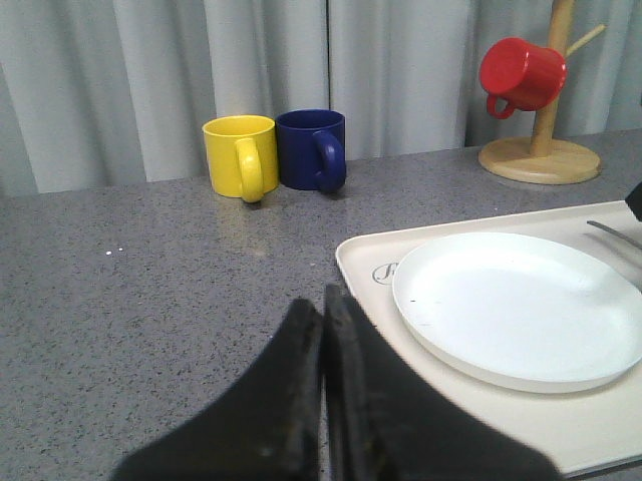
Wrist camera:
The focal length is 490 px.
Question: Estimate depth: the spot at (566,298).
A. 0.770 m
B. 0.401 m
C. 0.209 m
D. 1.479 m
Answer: B

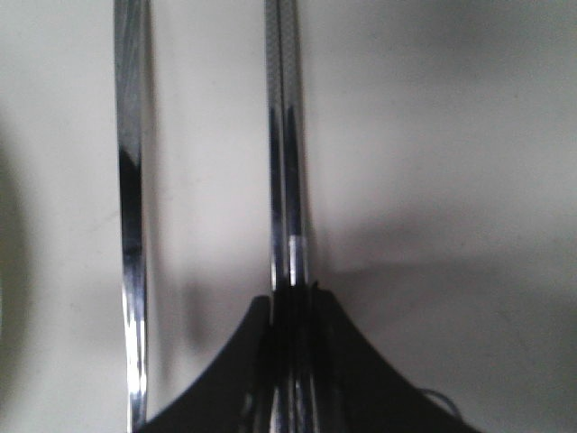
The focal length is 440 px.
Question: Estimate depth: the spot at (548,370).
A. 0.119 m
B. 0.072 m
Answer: A

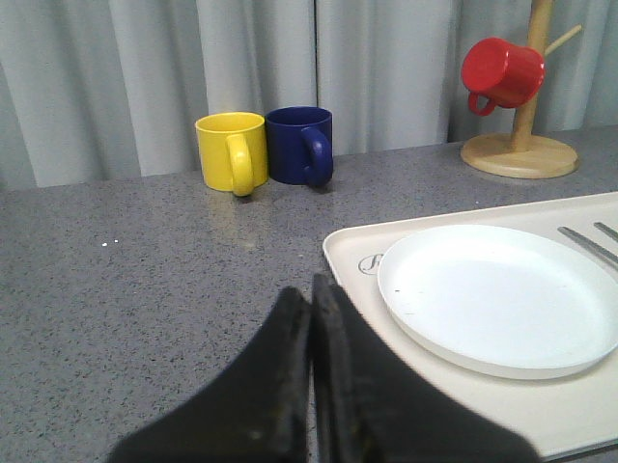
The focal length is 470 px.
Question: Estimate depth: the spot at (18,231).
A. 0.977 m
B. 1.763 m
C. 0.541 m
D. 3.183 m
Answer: C

